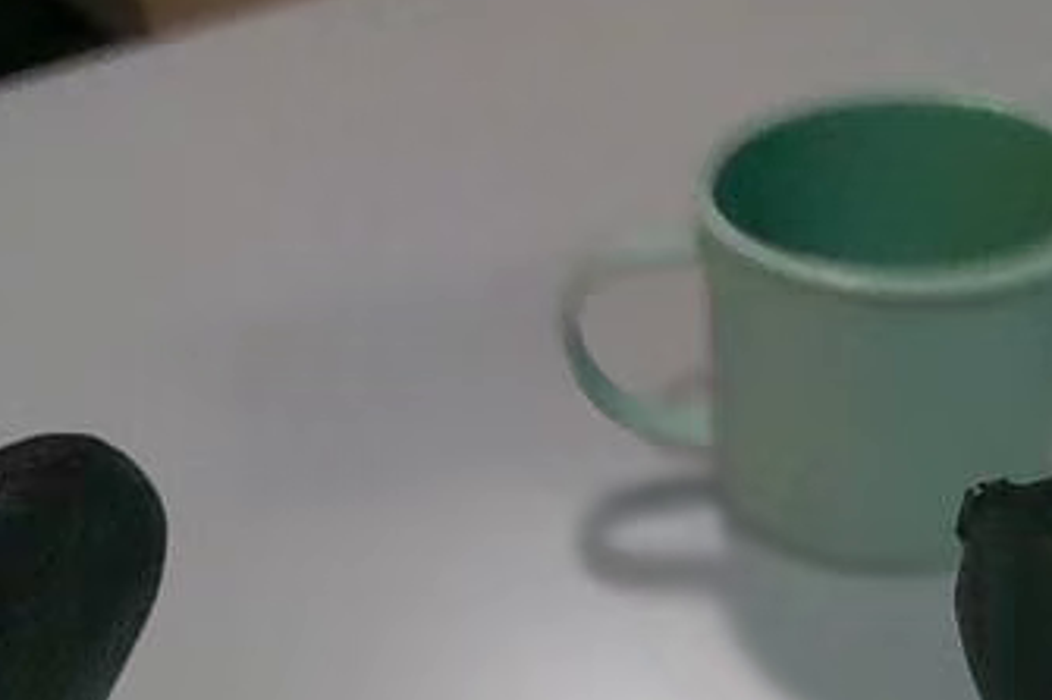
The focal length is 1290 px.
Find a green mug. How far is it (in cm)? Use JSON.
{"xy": [846, 393], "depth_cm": 25.4}
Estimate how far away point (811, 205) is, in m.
0.298
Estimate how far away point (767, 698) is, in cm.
26.5
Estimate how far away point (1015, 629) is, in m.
0.092
